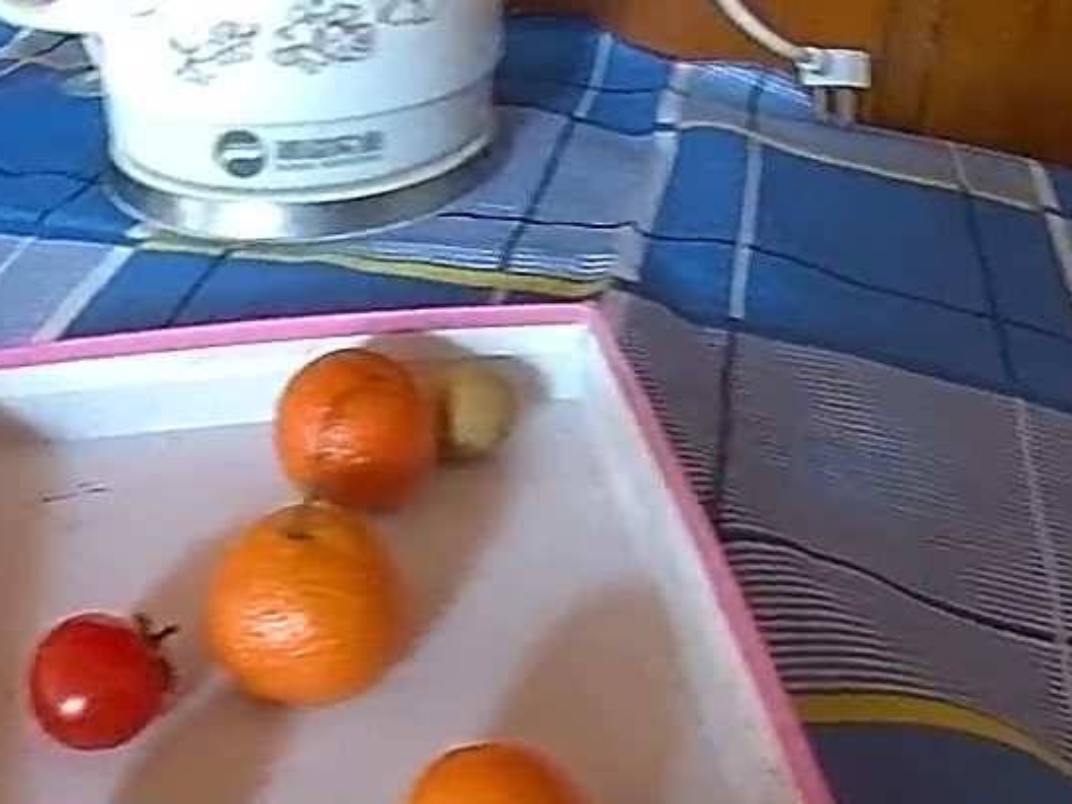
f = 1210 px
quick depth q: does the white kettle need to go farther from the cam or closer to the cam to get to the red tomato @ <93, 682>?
closer
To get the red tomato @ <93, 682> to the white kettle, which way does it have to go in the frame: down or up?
up
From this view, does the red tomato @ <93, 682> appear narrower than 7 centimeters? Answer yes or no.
Yes.
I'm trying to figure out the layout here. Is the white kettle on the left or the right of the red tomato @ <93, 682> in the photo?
right
